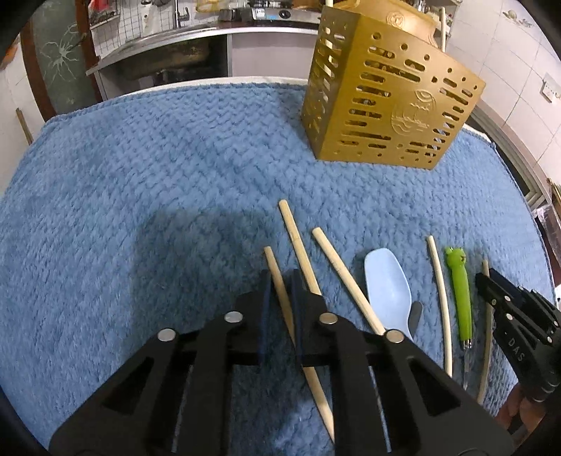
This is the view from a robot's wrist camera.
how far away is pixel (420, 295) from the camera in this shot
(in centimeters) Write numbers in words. thirteen centimetres
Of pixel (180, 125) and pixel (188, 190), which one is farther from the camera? pixel (180, 125)
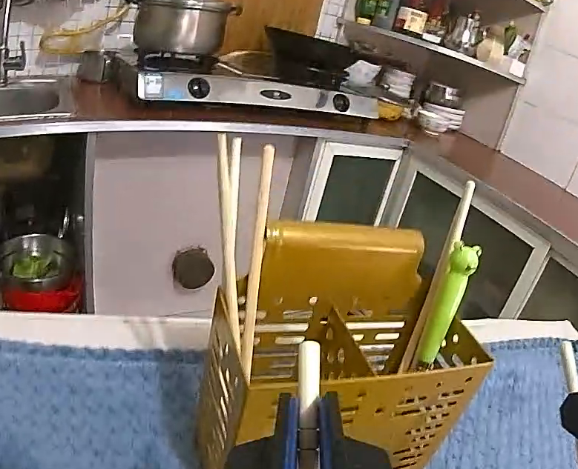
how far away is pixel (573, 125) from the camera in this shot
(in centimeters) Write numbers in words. one hundred forty-one centimetres
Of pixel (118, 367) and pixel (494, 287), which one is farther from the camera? pixel (494, 287)
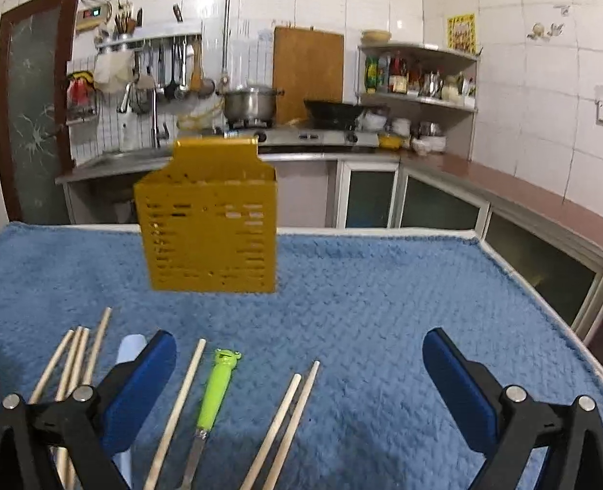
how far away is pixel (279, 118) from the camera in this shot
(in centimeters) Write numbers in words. one hundred sixty centimetres
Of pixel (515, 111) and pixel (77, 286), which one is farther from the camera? pixel (515, 111)
